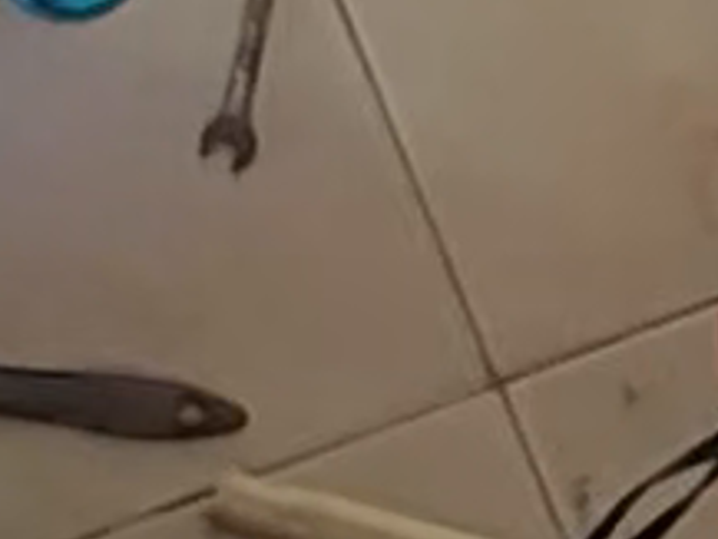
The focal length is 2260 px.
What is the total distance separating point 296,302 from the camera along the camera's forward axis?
87.7 centimetres

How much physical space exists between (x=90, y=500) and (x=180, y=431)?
43 millimetres

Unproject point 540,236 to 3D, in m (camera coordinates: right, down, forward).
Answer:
(0.071, -0.013, 0.894)

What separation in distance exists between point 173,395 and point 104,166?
98 millimetres

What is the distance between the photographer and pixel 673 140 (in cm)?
90.5

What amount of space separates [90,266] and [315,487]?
12.4cm

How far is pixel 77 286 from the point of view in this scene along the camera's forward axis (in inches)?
34.31

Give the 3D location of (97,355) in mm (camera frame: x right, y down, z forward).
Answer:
(-100, 33, 862)

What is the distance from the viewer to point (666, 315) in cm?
88.2

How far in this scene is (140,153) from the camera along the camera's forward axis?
2.913ft

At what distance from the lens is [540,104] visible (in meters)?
0.908

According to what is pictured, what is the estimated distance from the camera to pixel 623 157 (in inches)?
35.54

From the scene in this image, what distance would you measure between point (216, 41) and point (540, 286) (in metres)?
0.160

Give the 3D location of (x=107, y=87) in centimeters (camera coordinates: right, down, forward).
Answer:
(-10.0, -7.2, 89.6)

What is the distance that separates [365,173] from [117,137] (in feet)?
0.325

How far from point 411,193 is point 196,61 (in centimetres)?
10.0

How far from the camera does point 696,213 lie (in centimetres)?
89.7

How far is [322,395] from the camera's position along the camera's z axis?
0.864 metres
